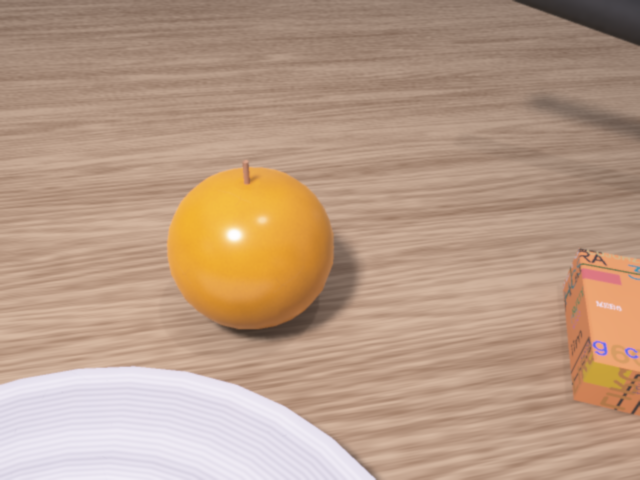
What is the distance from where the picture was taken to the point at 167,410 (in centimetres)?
19.5

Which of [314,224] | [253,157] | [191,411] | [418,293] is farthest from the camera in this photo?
[253,157]

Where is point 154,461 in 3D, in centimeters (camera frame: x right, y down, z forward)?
(-5.8, 7.8, 18.4)

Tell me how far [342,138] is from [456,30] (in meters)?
0.308

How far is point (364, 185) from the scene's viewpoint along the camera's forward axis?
34.6 cm

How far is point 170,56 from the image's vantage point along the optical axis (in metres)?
0.528

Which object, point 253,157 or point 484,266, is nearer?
point 484,266

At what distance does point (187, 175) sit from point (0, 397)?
19.0 cm

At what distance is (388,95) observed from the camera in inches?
18.17

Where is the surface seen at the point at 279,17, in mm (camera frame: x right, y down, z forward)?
(-49, -272, 640)

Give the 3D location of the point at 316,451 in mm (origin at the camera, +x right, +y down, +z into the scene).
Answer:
(-1, 73, 180)

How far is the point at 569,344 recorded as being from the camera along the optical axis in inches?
9.42

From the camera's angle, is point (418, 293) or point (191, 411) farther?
point (418, 293)

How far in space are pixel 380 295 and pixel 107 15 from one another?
1.823 ft

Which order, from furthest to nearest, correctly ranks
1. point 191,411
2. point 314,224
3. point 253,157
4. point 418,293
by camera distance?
point 253,157, point 418,293, point 314,224, point 191,411

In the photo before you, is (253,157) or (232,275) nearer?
(232,275)

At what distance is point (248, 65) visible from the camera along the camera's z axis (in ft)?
1.681

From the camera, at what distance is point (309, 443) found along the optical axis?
18.2 cm

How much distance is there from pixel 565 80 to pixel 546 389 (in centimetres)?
37.3

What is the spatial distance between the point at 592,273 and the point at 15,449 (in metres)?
0.247

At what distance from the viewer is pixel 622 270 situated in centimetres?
24.3

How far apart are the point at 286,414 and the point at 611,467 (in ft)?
0.404

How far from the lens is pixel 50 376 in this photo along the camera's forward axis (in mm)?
201
